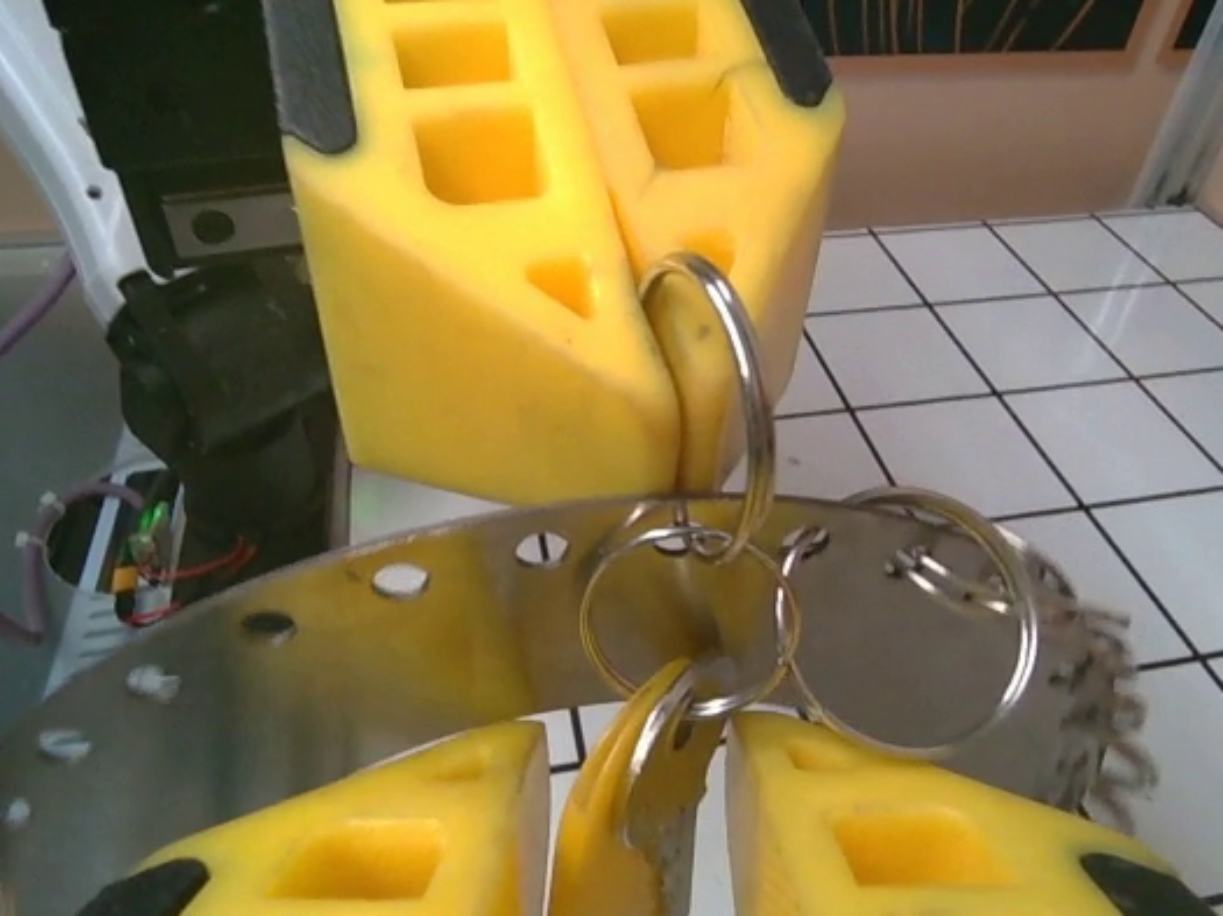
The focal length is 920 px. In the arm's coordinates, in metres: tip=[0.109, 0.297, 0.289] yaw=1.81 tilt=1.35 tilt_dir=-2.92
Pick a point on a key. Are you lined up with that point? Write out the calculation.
Key: pixel (630, 858)
Spot straight below the gripper: (637, 764)
Gap right in the image: about -0.001 m
Gap up in the image: about -0.011 m
Image right, in the arm's axes = (cos(yaw), sin(yaw)) = (cos(1.81), sin(1.81)) = (-0.237, 0.972)
Image up, in the arm's axes = (-sin(yaw), cos(yaw)) = (-0.972, -0.237)
Move = gap right * image right + gap up * image up = -0.001 * (-0.237, 0.972) + (-0.011) * (-0.972, -0.237) = (0.011, 0.002) m
Goal = tip + move = (0.109, 0.297) + (0.011, 0.002) = (0.120, 0.299) m
Distance to move = sqrt(0.011^2 + 0.002^2) = 0.011 m
Lined up (within 0.02 m)? 0.011 < 0.02, so yes
